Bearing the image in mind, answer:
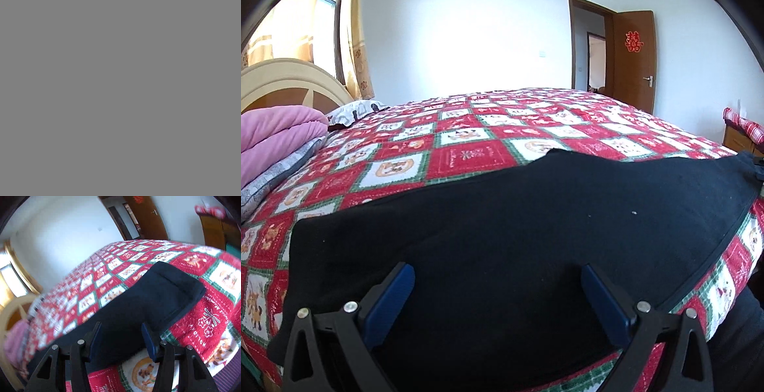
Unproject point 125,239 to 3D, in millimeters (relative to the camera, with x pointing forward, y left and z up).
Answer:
(2192, -111, 1703)

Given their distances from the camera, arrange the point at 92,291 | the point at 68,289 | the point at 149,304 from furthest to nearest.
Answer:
the point at 68,289, the point at 92,291, the point at 149,304

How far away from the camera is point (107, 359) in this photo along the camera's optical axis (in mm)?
121

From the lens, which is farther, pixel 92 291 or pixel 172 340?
pixel 92 291

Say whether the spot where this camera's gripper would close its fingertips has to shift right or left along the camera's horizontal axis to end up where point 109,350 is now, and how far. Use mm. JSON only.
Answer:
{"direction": "left", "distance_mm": 20}

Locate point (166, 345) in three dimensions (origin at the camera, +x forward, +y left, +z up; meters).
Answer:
(0.066, -0.038, -0.039)

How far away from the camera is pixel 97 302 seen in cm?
27.3

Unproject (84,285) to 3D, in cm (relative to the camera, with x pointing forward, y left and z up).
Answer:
(49.2, 21.1, 8.5)

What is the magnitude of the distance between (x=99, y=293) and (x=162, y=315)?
0.243 m

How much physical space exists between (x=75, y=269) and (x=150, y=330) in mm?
1376

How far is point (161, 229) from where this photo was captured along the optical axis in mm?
1642

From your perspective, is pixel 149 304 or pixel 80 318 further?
pixel 80 318

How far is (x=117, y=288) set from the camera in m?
0.263

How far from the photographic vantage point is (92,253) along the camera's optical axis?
209.9 centimetres

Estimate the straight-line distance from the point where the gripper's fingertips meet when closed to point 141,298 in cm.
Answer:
5.1

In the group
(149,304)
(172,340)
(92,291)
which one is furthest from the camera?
(92,291)

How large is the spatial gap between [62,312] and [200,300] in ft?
1.768

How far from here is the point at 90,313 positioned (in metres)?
0.257

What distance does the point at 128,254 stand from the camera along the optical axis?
1.669ft

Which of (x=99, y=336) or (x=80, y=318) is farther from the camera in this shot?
(x=80, y=318)

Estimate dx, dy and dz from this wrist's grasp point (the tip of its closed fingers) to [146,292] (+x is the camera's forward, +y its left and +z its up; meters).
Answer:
(0.015, -0.039, 0.048)

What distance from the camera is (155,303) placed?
12.5 centimetres

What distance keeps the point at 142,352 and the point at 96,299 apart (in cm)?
23.3

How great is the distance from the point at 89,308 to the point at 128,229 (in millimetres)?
4295

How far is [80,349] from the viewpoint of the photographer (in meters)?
0.062

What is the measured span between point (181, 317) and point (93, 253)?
1.648 m

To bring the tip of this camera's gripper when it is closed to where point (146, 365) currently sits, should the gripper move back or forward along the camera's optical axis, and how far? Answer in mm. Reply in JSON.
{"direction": "back", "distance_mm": 40}
